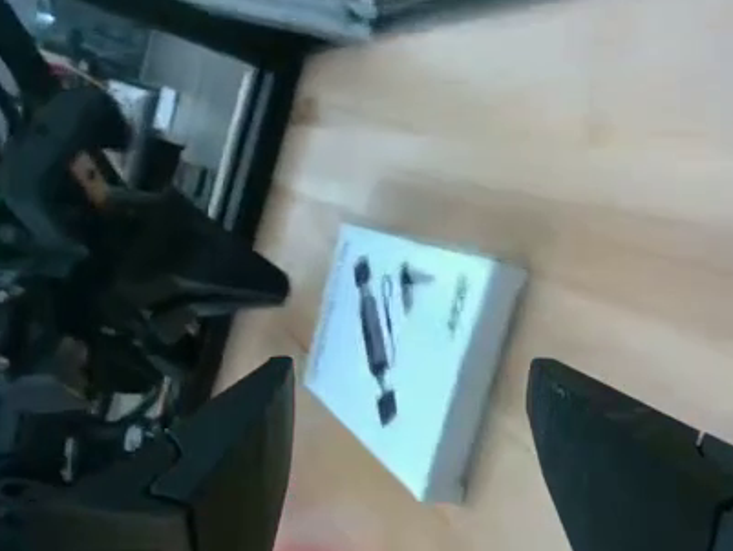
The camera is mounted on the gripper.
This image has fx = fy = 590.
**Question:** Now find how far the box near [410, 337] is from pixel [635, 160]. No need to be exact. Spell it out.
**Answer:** Nine centimetres

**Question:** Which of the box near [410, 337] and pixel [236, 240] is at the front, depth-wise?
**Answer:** The box near [410, 337]

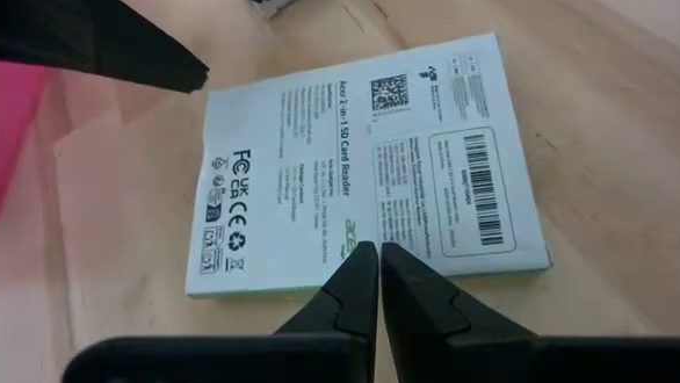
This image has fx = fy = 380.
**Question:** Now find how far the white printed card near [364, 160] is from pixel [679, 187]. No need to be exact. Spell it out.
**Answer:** Nine centimetres

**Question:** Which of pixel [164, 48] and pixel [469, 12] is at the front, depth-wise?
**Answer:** Pixel [164, 48]

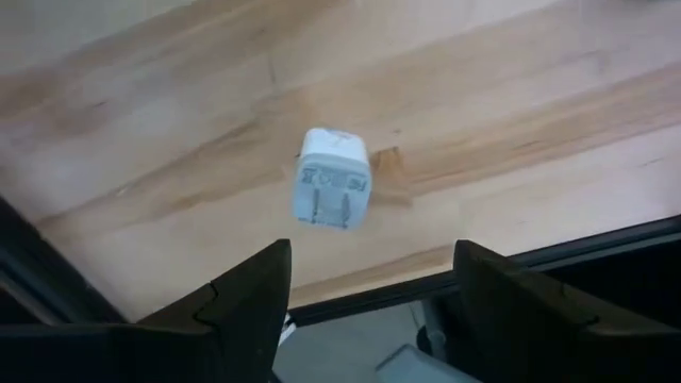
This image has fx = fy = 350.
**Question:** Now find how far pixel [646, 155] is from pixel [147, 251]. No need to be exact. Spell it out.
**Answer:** Thirty centimetres

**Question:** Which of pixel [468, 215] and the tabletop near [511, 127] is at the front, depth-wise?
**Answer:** The tabletop near [511, 127]

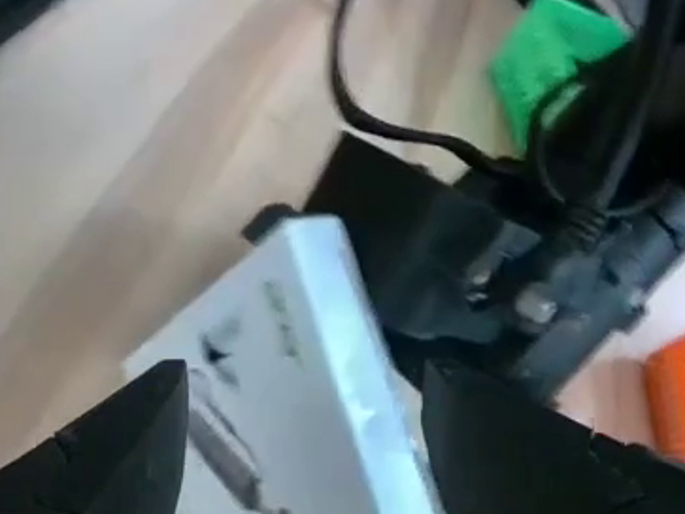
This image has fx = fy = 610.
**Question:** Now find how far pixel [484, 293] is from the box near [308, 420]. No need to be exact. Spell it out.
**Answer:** Five centimetres

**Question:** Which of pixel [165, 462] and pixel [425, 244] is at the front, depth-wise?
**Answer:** Pixel [165, 462]

